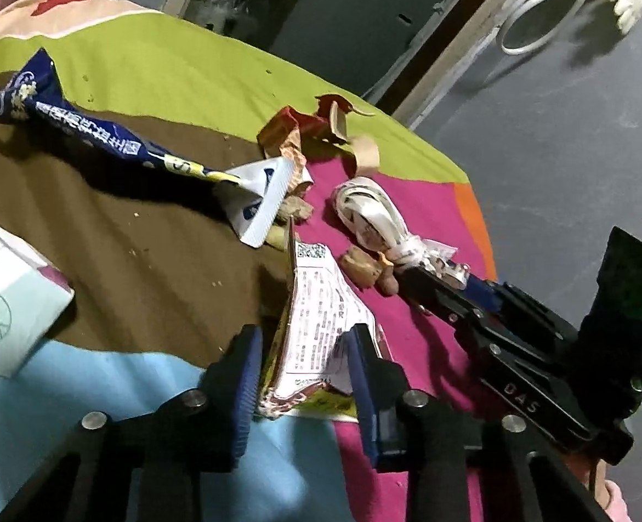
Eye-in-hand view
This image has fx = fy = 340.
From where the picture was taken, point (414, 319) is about 20.5 centimeters away.
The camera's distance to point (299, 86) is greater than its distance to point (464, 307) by 12.7 centimeters.
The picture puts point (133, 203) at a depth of 14.4 centimeters.
